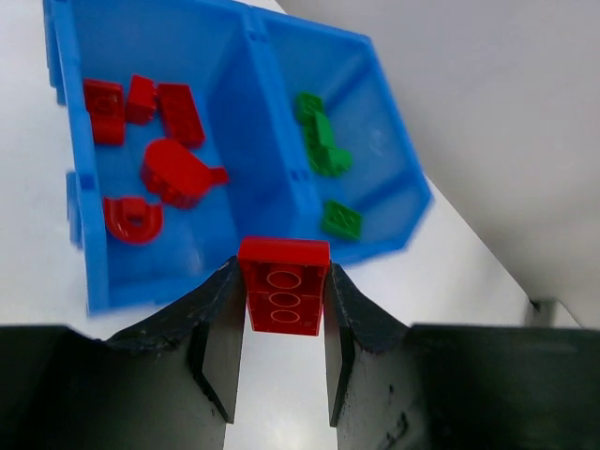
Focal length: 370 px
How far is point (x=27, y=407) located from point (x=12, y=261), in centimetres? About 29.6 centimetres, straight-line.
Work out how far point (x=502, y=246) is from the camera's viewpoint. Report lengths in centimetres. Depth: 61.6 centimetres.
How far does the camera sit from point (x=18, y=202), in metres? It's about 0.279 metres away.
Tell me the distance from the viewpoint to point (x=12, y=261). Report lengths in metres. Depth: 0.265 metres.
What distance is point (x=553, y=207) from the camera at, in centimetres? Looks like 53.2 centimetres.
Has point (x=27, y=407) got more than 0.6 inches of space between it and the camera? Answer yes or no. yes
